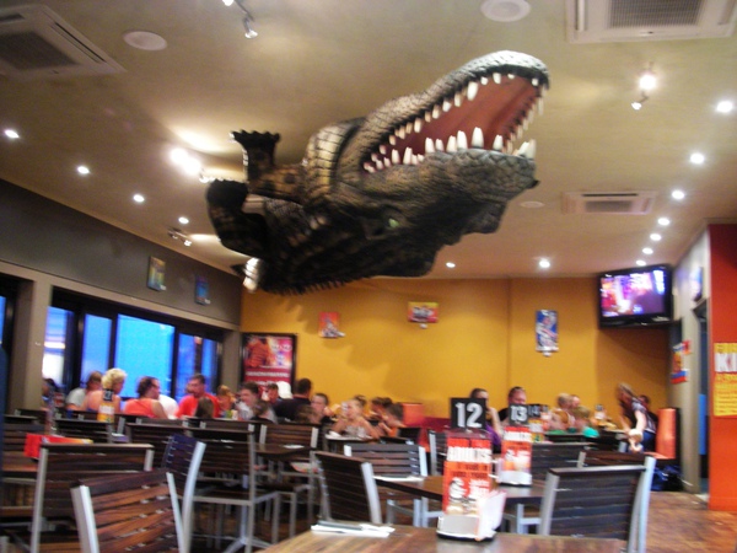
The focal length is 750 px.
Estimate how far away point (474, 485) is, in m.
1.858
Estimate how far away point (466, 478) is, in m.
1.858
